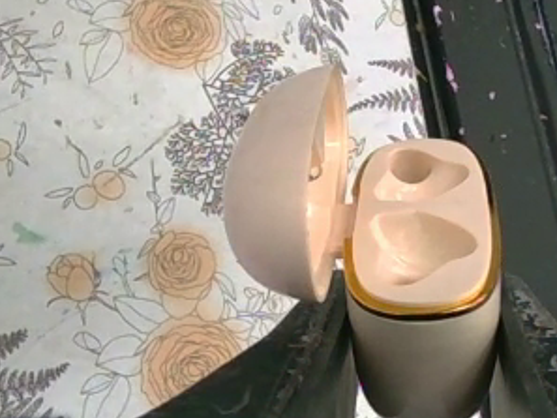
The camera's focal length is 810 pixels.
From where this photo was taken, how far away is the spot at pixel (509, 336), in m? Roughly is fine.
Somewhere near 0.11 metres.

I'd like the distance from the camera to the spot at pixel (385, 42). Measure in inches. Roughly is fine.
Roughly 15 inches.

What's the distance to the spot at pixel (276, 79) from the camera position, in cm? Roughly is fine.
The depth is 37 centimetres.

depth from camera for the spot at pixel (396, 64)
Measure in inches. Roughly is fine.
About 15 inches from the camera.

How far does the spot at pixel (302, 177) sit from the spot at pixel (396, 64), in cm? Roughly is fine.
Around 28 centimetres, point to point.

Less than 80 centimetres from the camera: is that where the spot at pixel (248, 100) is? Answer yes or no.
Yes.

